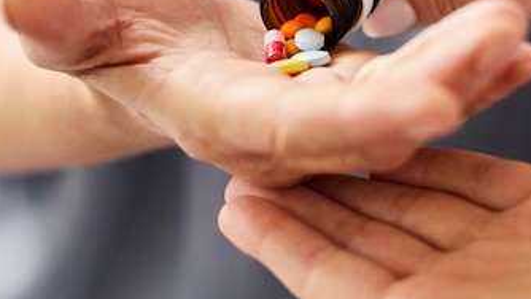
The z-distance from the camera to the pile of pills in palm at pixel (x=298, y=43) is 20.4in.
